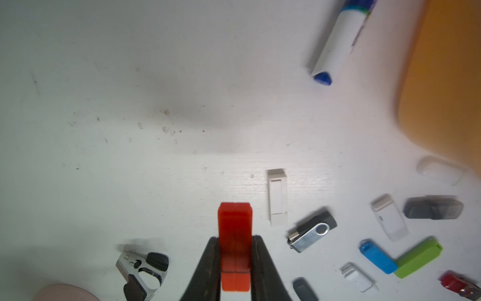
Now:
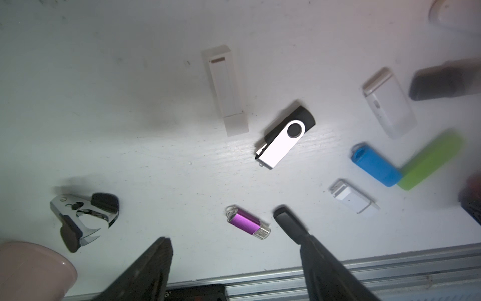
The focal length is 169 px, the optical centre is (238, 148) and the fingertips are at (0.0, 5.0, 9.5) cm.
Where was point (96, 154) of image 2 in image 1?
[163, 225]
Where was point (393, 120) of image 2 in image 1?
[392, 229]
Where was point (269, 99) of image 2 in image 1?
[305, 203]
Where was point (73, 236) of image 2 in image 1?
[141, 295]
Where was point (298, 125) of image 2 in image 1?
[324, 226]
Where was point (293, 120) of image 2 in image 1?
[321, 222]
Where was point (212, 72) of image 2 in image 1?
[270, 186]
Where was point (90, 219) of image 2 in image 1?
[147, 277]
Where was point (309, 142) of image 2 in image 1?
[329, 234]
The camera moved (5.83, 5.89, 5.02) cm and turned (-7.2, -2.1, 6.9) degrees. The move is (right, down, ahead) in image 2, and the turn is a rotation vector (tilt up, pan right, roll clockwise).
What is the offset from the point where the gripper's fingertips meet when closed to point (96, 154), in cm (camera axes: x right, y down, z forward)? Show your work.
Same point in image 1: (163, 225)
Lens distortion: small
Corrected for the turn = (163, 225) rotated by (7.2, 2.1, -6.9) degrees = (182, 207)
Parallax in x = 182 − 96 = 86 px
Pixels from centre = 182 − 238 = -56 px
Depth = (focal length × move right − pixels from centre × move ahead) / parallax = (169 × 5.83 − (-56) × 5.02) / 86 = (985.27 − (-281.12)) / 86 = 1266.39 / 86 = 14.7 cm
Right of the camera = (x − centre x) × depth / focal length = (96 − 238) × 14.7 / 169 = -12.4 cm
Down from the camera = (y − centre y) × depth / focal length = (154 − 148) × 14.7 / 169 = 0.5 cm
Offset = (right, down, depth) − fingertips = (-12.4, 0.5, 14.7) − (0.0, 5.0, 9.5) = (-12.4, -4.5, 5.2) cm
Between the fingers? no
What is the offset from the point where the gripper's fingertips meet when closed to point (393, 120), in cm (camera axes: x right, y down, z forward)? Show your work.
Same point in image 1: (392, 229)
Lens distortion: small, but non-square pixels can throw off triangulation
Estimated depth ≈ 13.3 cm
Right of the camera = (x − centre x) × depth / focal length = (393 − 238) × 13.3 / 169 = 12.2 cm
Down from the camera = (y − centre y) × depth / focal length = (120 − 148) × 13.3 / 169 = -2.2 cm
Offset = (right, down, depth) − fingertips = (12.2, -2.2, 13.3) − (0.0, 5.0, 9.5) = (12.2, -7.2, 3.8) cm
Between the fingers? no
